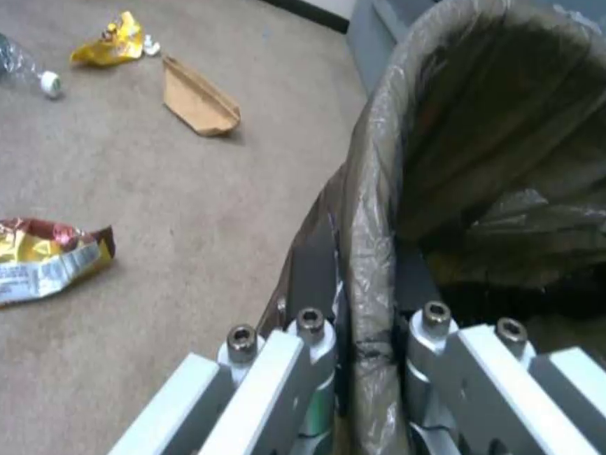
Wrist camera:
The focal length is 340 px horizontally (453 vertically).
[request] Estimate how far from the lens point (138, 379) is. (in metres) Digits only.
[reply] 0.379
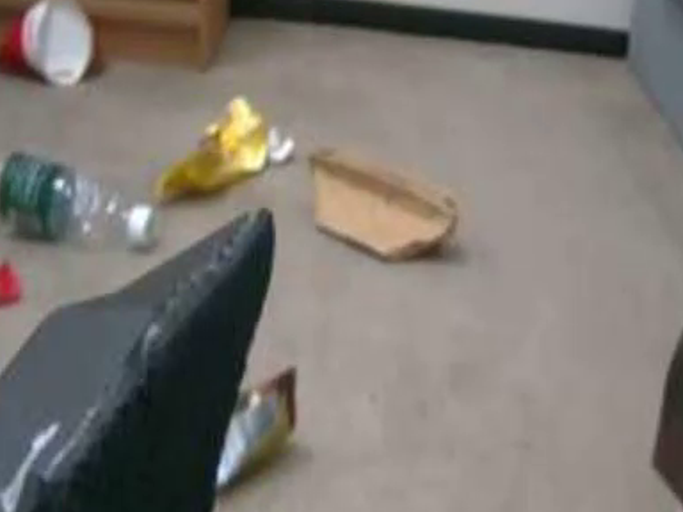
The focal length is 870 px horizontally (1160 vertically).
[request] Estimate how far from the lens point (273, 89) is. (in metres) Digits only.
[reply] 1.383
